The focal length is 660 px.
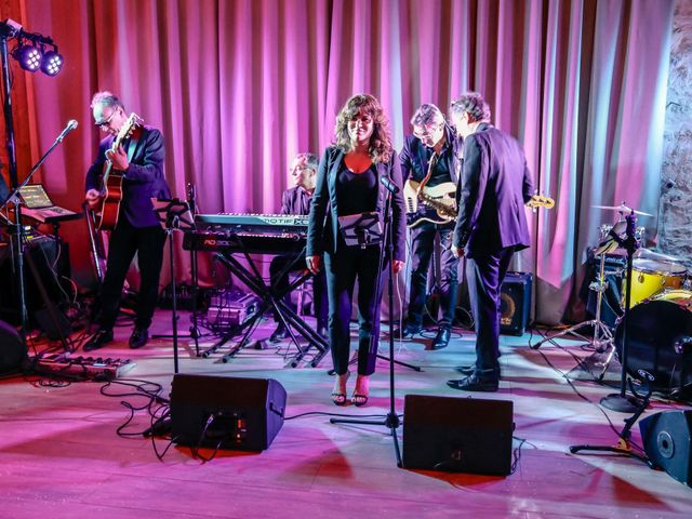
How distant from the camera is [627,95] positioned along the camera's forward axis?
15.6 ft

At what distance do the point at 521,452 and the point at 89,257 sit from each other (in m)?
4.37

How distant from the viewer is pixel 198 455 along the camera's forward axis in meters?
2.91

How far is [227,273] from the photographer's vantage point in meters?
5.82

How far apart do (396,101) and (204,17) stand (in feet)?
5.83

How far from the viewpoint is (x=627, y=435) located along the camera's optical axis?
3.03m

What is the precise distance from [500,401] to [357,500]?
0.70m

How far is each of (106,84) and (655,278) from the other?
15.0ft

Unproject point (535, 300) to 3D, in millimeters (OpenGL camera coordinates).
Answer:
(1479, -316, -5137)

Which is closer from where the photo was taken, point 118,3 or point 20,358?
point 20,358

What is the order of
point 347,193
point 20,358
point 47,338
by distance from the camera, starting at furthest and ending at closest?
point 47,338 > point 20,358 > point 347,193

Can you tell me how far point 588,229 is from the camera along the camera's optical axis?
16.4ft

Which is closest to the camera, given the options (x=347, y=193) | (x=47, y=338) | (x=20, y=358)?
(x=347, y=193)

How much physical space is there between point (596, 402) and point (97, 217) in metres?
3.45

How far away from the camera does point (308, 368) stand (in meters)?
4.16

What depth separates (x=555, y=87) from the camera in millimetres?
4930

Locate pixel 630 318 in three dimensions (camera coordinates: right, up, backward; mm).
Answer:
(1619, -335, -3746)

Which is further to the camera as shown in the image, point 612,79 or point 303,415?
point 612,79

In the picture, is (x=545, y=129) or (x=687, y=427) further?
(x=545, y=129)

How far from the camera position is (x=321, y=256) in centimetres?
358

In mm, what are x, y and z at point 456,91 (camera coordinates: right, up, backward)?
(847, 1285, -5035)

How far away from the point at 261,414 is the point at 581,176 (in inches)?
131

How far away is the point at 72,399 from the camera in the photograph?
142 inches
